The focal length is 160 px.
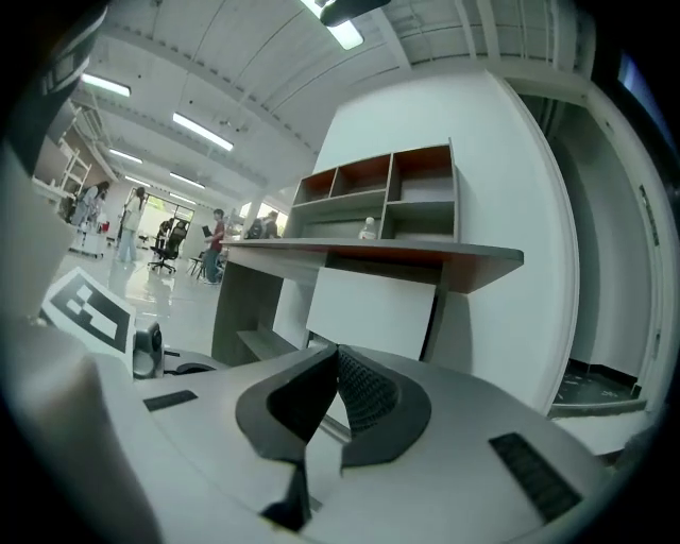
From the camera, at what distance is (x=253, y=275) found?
2.521 ft

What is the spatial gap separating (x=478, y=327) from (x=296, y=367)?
2.019 ft

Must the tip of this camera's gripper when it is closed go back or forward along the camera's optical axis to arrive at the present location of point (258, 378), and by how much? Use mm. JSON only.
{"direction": "back", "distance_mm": 50}

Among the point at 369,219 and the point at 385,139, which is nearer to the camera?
the point at 369,219

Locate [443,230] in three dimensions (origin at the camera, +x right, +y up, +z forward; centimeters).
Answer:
(38.0, 14.5, 53.6)

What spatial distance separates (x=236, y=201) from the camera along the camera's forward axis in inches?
158.63

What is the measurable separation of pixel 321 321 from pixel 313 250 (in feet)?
0.455

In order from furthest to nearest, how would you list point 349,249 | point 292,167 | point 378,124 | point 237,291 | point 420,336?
point 292,167
point 378,124
point 237,291
point 349,249
point 420,336

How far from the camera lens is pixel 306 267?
1.093 ft

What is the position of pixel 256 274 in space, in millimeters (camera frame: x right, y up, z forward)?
(-445, -31, 780)

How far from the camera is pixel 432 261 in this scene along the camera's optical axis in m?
0.201

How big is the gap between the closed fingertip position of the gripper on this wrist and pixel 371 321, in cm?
12.2

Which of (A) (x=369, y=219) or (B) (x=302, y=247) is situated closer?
(B) (x=302, y=247)

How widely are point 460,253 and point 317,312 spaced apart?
233 millimetres

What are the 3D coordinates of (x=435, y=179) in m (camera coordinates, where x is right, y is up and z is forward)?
(0.403, 0.389, 0.588)

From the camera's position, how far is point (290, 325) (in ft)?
2.830

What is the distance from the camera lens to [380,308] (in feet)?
0.698

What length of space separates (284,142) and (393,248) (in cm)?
319.0

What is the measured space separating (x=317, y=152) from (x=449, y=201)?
116.37 inches

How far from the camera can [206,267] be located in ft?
10.171

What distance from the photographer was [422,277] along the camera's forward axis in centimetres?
23.0

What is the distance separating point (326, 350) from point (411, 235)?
60.7 centimetres

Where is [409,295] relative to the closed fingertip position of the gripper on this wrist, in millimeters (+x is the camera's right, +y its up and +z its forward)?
(93, 18, 88)

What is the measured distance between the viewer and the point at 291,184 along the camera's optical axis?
11.394 feet

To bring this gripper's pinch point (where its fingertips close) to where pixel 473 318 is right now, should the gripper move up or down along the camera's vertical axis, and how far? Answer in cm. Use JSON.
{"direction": "down", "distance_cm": 11.5}

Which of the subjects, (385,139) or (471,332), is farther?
(385,139)

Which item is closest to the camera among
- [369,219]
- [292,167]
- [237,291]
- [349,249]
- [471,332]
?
[349,249]
